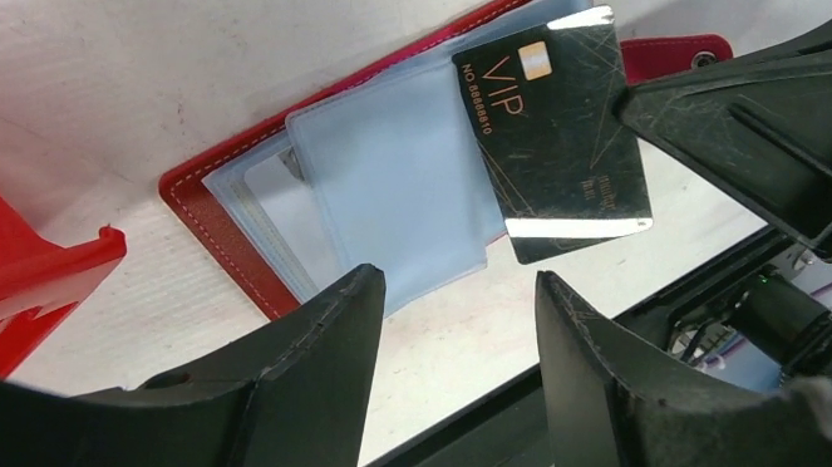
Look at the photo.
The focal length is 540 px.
(1) Would you say the dark credit card at x=542, y=79 is left or right of the gripper?
Solution: right
(2) Is the dark credit card at x=542, y=79 still farther away than 9 centimetres along the line the tool tip is pointing?
Solution: no
